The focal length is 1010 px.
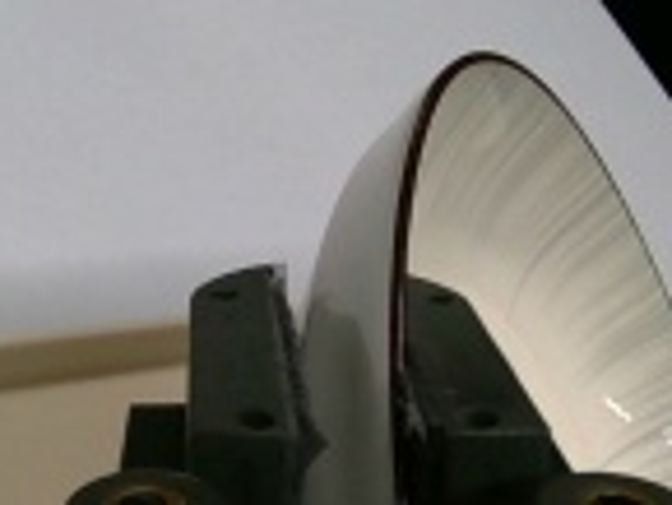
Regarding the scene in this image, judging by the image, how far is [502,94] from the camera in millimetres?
162

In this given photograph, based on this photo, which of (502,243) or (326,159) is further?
(326,159)

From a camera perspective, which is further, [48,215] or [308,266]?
[308,266]

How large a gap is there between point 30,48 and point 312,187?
0.096 meters

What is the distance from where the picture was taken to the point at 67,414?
0.219 meters

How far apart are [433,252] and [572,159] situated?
0.031 meters

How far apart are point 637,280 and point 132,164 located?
145 mm

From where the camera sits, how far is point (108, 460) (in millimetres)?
219

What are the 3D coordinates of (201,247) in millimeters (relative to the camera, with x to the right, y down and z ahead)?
(-38, -1, 281)

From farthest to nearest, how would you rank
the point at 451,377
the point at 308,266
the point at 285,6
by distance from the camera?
the point at 285,6 > the point at 308,266 > the point at 451,377

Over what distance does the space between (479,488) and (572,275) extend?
119 mm

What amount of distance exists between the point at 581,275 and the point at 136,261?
0.119 meters

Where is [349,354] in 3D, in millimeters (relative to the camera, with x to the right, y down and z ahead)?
(1, 10, 96)

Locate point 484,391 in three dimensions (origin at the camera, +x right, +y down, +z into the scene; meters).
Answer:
(0.013, 0.013, 0.092)

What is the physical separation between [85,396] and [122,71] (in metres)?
0.118

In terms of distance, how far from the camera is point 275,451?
8.2cm

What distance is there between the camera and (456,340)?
0.103 m

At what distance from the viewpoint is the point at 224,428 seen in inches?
3.25

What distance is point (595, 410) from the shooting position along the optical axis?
0.655ft

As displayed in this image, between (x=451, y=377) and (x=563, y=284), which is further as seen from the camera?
(x=563, y=284)

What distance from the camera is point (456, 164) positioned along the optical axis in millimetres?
168

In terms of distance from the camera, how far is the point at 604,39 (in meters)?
0.555

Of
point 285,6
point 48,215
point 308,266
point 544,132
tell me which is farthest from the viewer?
point 285,6
